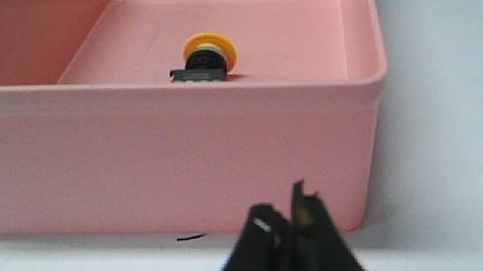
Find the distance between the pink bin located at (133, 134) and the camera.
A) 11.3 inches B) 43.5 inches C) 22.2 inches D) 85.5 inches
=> A
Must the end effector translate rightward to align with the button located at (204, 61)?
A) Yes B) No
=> B
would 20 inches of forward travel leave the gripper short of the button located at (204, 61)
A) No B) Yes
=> A
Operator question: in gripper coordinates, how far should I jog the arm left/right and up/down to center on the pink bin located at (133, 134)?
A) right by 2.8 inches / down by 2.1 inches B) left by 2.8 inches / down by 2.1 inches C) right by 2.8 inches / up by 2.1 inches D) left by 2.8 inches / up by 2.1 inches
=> B
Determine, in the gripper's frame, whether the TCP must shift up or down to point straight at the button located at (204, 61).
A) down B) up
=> A
